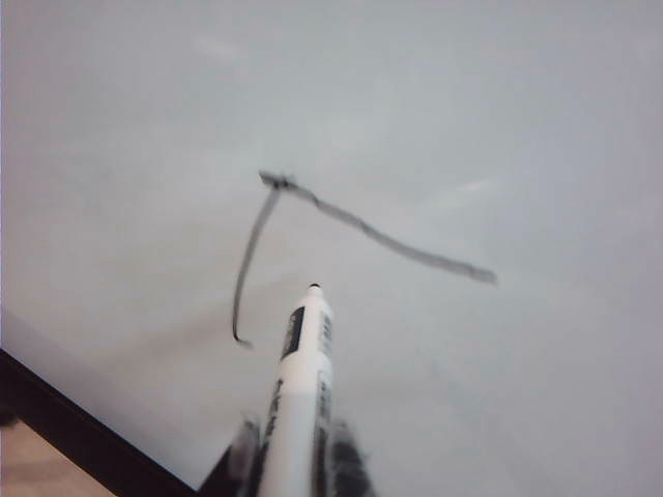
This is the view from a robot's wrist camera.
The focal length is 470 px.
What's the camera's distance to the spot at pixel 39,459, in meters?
0.406 meters
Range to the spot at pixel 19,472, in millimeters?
391 millimeters
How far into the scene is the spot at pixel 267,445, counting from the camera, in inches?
3.6 inches
